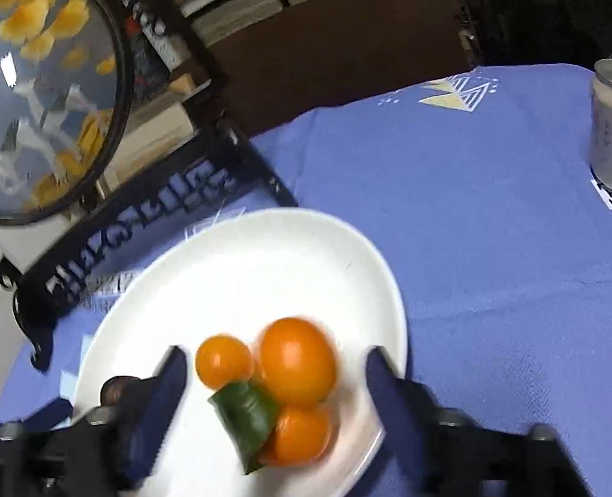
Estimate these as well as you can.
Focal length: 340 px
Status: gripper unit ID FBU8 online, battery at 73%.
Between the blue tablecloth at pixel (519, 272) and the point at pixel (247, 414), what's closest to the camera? Closer: the point at pixel (247, 414)
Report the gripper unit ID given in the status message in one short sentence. The gripper unit ID is FBU8.
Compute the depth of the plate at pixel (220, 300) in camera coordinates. 25.8cm.
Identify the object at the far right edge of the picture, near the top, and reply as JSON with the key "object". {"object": "pale cylindrical container, partly cut off"}
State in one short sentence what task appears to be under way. The gripper seems to be reaching for, or placing, orange fruit on a plate.
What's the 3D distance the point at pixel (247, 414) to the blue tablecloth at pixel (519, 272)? Best guess: 17.3cm.
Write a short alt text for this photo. A robot gripper hovers over a white plate holding round orange fruits and a green leaf on a blue tablecloth.
